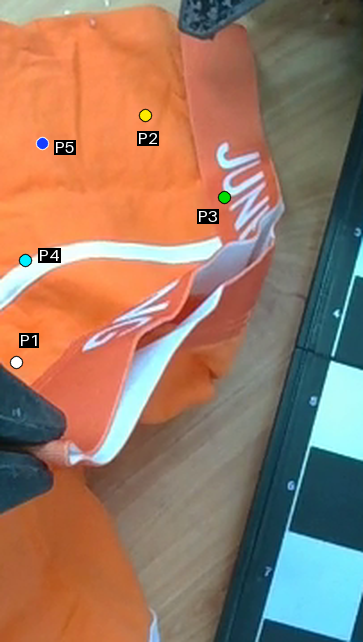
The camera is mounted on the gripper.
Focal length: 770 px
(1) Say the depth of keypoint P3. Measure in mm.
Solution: Estimated at 346 mm.
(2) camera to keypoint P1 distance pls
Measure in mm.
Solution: Depth: 304 mm.
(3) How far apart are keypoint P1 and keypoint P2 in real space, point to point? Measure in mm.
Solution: Somewhere around 122 mm.
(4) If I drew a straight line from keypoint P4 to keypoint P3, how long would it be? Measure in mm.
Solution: Around 89 mm.
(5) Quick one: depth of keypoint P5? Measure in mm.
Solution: Somewhere near 342 mm.
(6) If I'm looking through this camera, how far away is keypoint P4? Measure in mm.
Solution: The camera is 320 mm from keypoint P4.
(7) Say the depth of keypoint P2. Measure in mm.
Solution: Roughly 350 mm.
